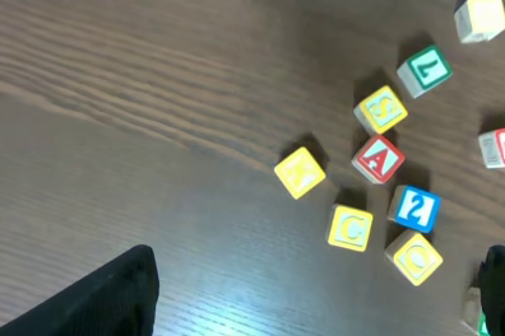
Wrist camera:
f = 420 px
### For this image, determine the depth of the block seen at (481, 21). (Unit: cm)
Approx. 35.1cm

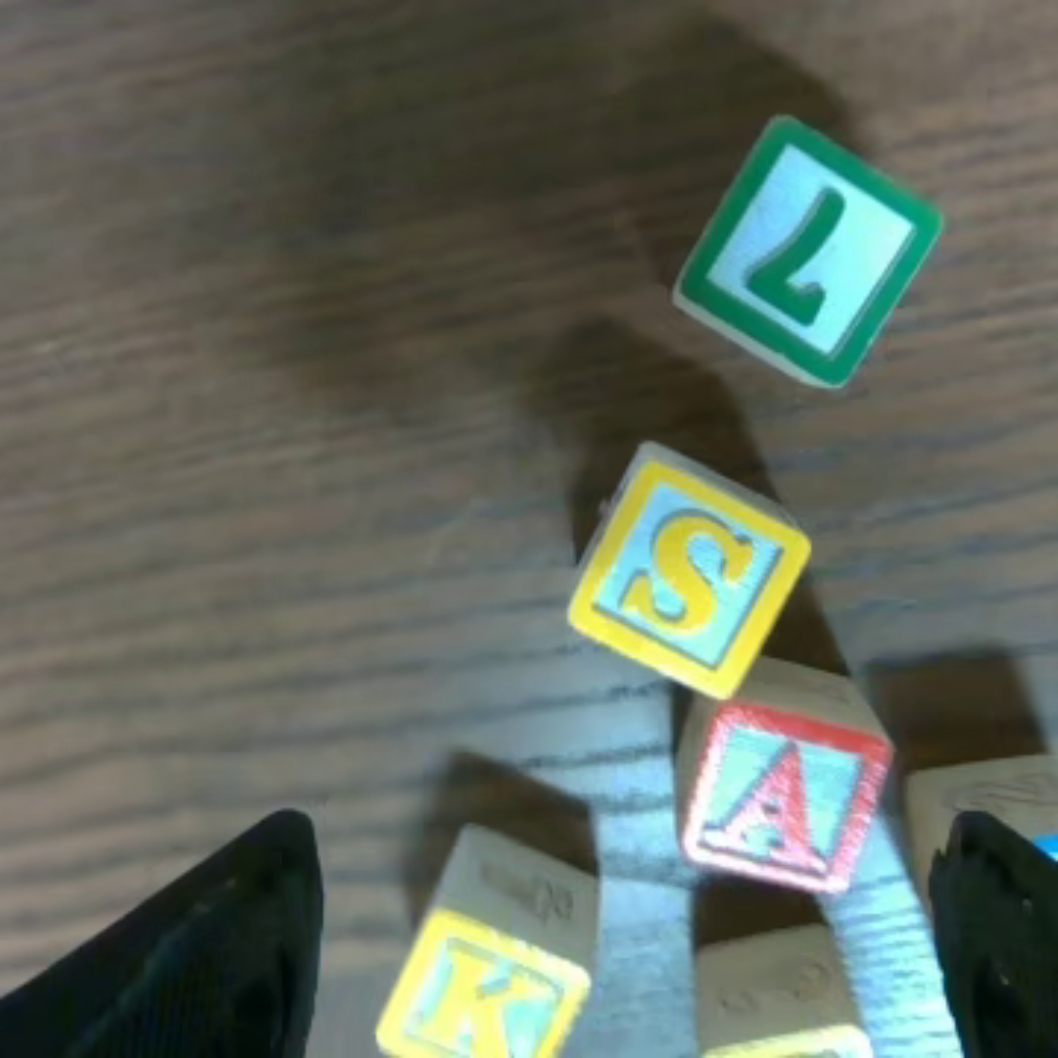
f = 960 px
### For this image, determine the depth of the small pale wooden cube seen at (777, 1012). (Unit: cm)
Approx. 17.0cm

